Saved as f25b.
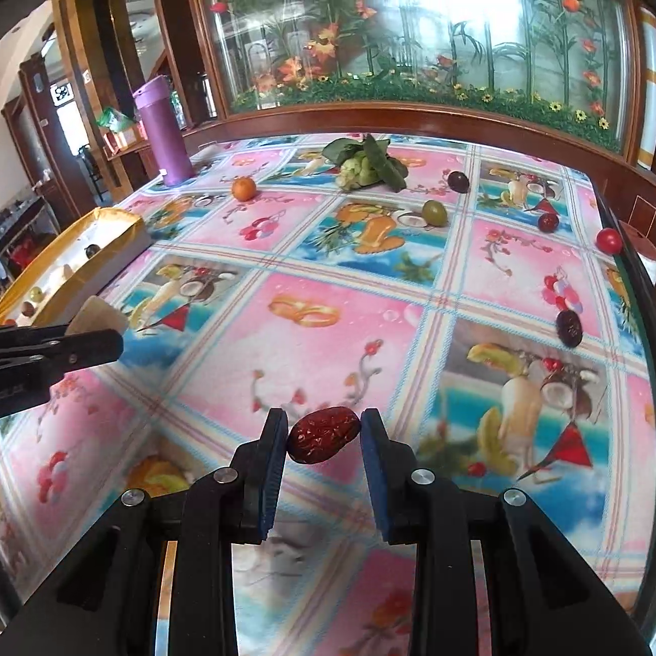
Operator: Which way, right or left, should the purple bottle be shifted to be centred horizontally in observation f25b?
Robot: right
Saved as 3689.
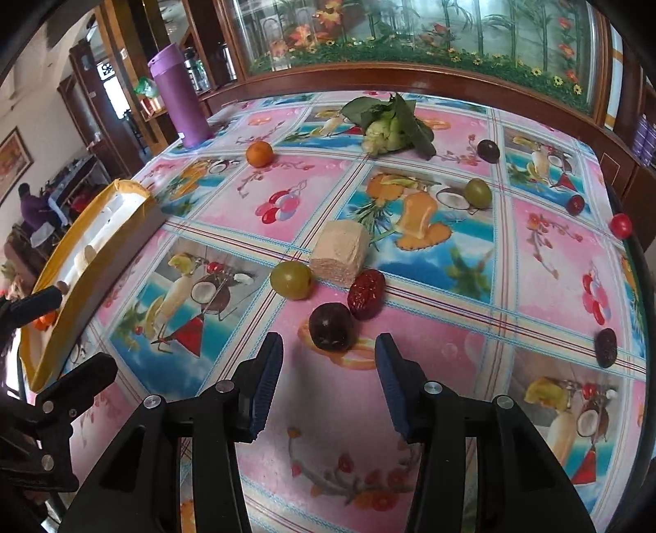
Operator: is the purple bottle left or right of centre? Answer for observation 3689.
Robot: left
